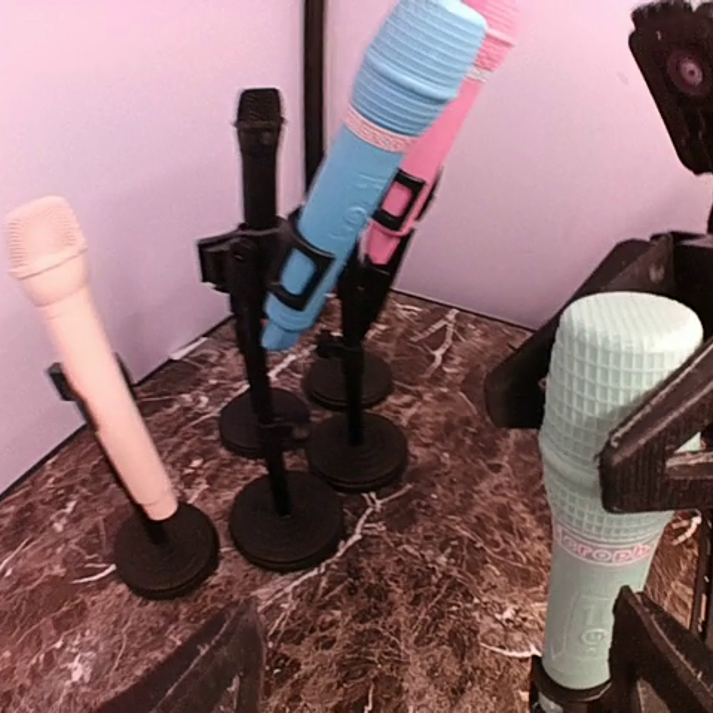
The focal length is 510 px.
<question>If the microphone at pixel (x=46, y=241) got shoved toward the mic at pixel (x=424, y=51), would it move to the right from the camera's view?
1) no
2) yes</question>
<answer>2</answer>
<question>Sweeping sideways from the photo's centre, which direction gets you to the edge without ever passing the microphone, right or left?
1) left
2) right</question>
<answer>2</answer>
